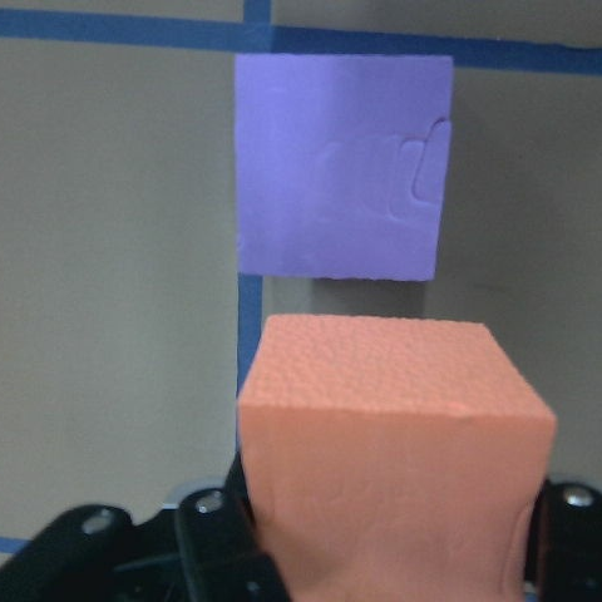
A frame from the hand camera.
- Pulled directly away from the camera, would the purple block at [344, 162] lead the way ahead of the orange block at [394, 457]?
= yes
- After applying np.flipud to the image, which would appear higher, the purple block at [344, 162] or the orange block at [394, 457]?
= the orange block
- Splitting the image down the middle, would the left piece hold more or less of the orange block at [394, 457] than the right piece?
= less
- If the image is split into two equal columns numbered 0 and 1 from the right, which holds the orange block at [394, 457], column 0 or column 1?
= column 0
